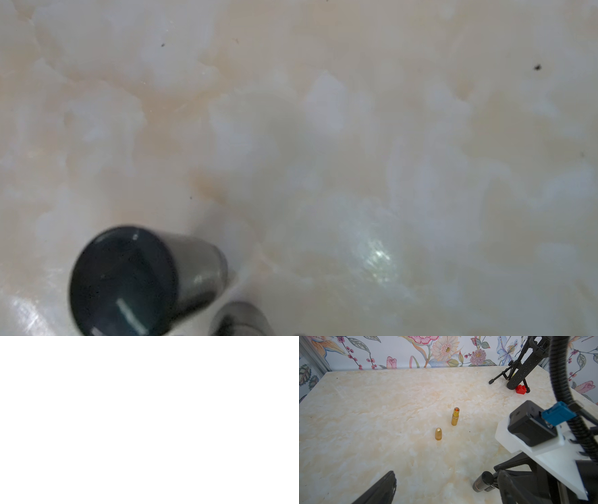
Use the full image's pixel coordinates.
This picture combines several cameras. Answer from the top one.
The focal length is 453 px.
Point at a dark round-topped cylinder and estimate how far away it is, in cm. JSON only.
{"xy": [126, 284], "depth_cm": 7.7}
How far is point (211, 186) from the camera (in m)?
0.16
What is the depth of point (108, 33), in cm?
17.3
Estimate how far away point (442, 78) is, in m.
0.16
